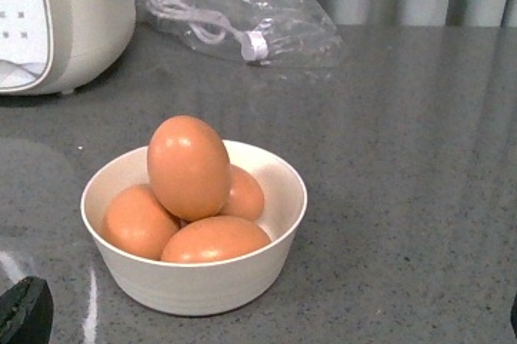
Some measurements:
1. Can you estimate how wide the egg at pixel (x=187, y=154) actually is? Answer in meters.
0.041 meters.
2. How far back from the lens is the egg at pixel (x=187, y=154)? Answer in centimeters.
28.1 centimeters.
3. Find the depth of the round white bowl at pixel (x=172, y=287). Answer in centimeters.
27.0 centimeters.
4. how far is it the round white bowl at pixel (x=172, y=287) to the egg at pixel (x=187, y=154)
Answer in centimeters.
6.4 centimeters.
